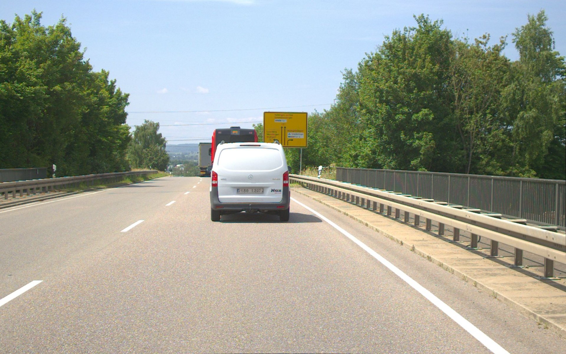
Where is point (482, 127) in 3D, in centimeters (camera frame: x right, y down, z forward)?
(1061, -239, 5324)

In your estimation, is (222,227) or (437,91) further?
(437,91)

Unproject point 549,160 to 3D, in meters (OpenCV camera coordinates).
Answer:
(14.85, -0.70, 55.79)

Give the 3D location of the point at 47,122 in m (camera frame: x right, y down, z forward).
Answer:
(-13.66, -2.98, 59.13)

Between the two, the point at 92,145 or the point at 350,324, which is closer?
the point at 350,324

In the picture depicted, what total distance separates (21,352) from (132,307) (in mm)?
2478

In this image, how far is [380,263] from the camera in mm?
14317

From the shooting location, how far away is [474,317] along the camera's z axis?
31.3 feet

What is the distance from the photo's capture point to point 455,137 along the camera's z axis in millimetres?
54175

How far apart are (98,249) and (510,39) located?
42.2 m

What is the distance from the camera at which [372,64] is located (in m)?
55.2

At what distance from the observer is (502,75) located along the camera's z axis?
5451 cm

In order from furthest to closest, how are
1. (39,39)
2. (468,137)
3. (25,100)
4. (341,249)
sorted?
(39,39) > (468,137) > (25,100) > (341,249)

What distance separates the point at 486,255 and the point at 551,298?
4631mm

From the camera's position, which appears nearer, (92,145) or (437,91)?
(437,91)

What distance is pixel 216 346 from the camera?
8.14 meters

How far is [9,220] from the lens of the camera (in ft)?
81.6

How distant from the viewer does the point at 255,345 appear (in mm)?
8173

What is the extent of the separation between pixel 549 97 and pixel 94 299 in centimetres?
4616

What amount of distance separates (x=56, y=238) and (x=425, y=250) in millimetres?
7358

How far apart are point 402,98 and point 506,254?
121 ft

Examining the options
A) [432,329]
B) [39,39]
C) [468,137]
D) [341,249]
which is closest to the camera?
[432,329]

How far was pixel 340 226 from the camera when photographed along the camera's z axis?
2232 cm
